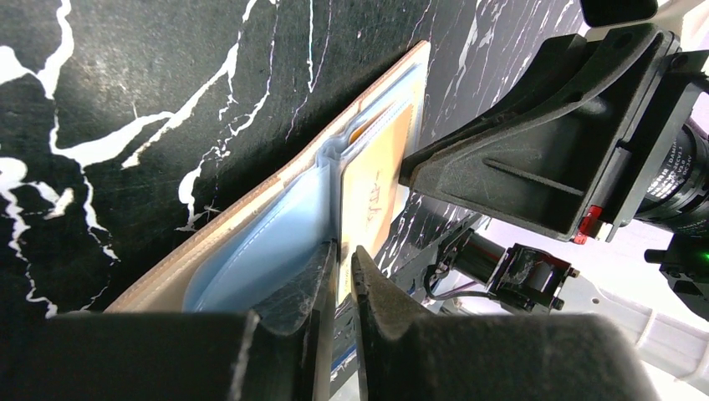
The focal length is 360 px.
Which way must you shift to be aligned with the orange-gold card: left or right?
right
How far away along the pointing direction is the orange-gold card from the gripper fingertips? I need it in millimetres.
22
